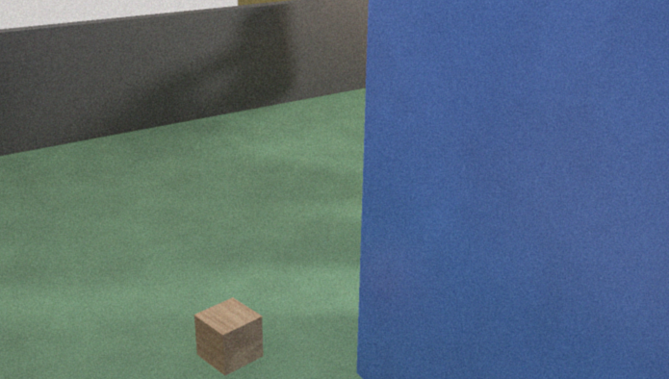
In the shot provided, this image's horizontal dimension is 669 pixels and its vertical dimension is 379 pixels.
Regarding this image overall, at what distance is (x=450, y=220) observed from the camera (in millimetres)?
383

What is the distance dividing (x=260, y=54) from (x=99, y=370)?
2.027ft

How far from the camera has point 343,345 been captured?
21.11 inches

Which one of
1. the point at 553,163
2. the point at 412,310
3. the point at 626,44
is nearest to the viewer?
the point at 626,44

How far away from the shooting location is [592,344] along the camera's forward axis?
31.2cm

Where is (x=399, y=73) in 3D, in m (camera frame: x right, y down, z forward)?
(0.035, -0.061, 0.397)

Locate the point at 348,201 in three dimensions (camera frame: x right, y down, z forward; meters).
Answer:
(0.015, 0.012, 0.770)

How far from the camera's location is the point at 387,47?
0.403m

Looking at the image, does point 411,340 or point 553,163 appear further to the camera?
point 411,340

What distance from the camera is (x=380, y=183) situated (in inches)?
17.11

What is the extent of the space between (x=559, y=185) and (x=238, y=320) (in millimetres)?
266

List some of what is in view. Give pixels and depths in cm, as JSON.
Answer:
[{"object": "cube", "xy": [228, 336], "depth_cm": 49.3}]

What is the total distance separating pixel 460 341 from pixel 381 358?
0.091m

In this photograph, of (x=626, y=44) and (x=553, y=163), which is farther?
(x=553, y=163)

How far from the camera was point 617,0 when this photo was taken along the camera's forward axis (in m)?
0.271

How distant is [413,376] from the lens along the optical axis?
17.46 inches

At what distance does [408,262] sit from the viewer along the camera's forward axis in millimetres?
424

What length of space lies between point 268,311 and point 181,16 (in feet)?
1.666
